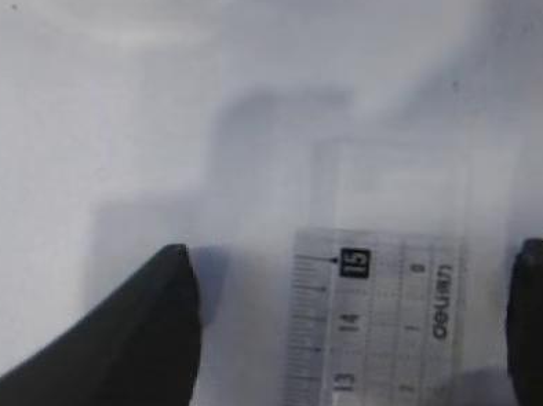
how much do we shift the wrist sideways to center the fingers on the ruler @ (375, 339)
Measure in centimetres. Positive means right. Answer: 0.5
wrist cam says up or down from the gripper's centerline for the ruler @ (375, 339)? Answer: down
